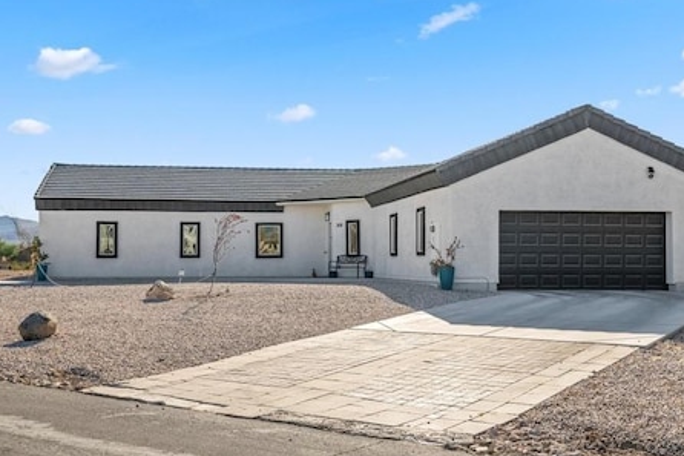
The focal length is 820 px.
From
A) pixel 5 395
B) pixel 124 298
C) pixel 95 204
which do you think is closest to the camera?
pixel 5 395

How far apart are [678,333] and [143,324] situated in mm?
9273

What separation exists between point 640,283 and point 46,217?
66.7 feet

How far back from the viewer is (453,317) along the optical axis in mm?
15635

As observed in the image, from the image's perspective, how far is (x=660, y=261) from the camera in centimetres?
2117

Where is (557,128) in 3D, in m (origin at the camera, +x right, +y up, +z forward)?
(5.42, 2.50, 20.69)

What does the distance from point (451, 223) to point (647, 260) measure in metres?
5.27

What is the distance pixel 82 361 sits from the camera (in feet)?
39.6

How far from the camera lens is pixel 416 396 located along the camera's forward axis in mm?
9308

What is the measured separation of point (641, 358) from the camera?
35.9 ft

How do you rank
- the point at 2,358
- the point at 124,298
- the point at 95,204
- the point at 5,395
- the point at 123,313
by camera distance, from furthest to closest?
the point at 95,204 → the point at 124,298 → the point at 123,313 → the point at 2,358 → the point at 5,395

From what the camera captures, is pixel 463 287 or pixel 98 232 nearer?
pixel 463 287

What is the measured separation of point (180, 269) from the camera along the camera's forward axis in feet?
101

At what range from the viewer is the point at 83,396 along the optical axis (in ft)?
32.0

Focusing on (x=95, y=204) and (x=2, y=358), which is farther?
(x=95, y=204)

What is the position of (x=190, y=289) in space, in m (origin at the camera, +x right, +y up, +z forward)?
(-4.01, -1.63, 21.83)

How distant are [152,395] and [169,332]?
15.2ft

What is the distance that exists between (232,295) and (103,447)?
12.5m

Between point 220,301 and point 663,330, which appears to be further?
point 220,301

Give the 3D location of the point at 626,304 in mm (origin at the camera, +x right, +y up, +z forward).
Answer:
(5773, -1557, 16684)

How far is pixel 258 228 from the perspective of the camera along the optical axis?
31663 mm

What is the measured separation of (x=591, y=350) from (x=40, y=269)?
21990 mm

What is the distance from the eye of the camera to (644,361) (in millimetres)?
10694
